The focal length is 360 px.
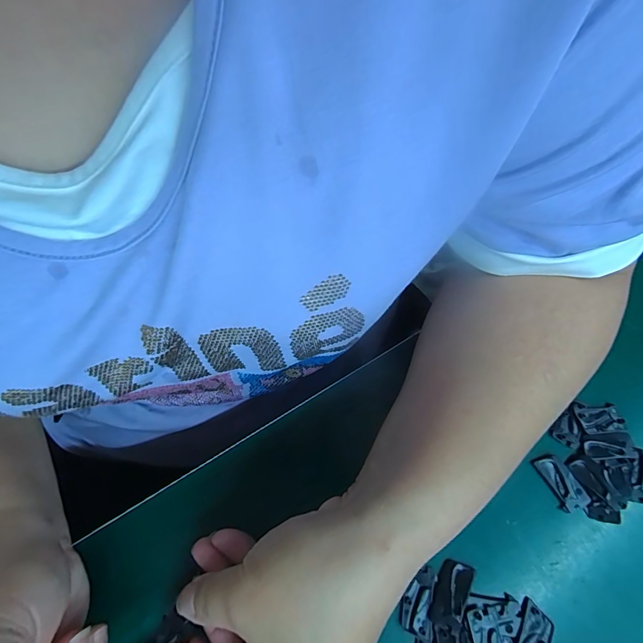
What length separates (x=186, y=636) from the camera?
0.628ft

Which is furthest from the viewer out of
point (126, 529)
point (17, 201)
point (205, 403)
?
point (205, 403)

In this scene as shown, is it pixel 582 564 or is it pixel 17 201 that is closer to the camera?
pixel 17 201

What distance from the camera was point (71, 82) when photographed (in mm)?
127

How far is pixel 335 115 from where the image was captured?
0.412 feet

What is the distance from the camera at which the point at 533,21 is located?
0.361 ft

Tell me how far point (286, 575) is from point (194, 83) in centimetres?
18.5

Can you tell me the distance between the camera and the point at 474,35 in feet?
0.370

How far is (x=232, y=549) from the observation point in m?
0.204

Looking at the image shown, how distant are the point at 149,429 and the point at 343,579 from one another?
8.40 inches

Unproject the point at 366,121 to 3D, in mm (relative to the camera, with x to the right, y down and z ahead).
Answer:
(16, -70, 127)

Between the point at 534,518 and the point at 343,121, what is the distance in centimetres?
25.1

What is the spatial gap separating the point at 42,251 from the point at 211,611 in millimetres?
172

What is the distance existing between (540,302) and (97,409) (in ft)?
1.054

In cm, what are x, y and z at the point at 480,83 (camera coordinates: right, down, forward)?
(5.3, -7.9, 12.1)

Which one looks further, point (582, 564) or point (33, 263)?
point (582, 564)

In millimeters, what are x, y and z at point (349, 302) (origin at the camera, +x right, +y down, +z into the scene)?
(14, -9, 178)

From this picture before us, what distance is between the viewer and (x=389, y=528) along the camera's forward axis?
0.152 meters

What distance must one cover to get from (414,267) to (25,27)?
0.169 metres

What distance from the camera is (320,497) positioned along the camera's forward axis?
0.227 m

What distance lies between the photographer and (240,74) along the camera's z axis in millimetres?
114

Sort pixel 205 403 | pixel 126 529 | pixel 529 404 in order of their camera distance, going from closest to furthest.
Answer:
1. pixel 529 404
2. pixel 126 529
3. pixel 205 403

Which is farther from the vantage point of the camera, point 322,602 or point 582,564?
point 582,564
